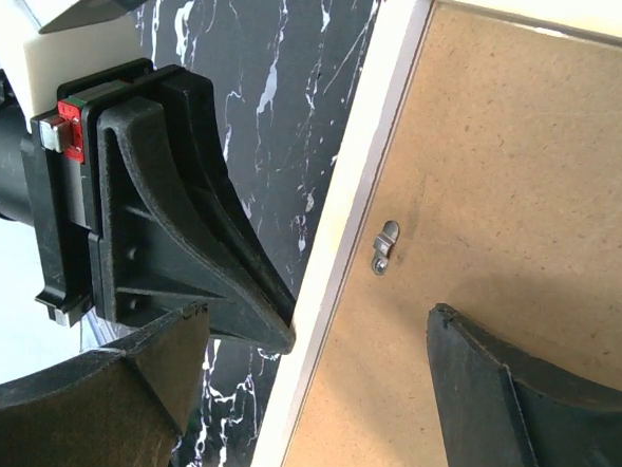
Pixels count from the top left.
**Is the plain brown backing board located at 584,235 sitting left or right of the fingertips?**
Right.

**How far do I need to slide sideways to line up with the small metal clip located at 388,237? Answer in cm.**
Right by 2.7 cm.

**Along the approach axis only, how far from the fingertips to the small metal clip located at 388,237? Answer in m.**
Around 0.035 m.

